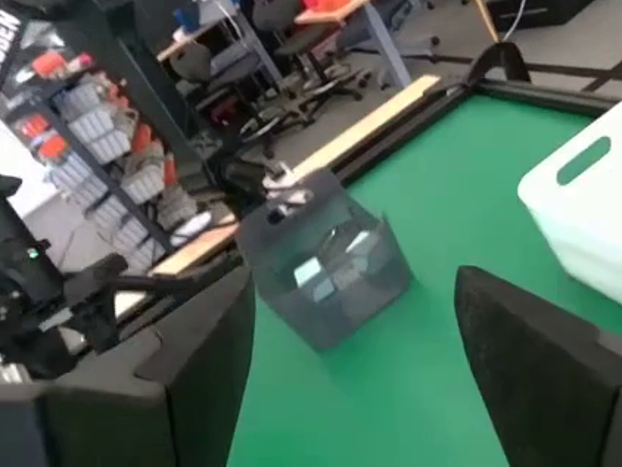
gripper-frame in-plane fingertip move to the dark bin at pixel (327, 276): 0.7 cm to the right, 14.9 cm down.
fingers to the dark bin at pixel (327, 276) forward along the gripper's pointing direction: 27.1 cm.
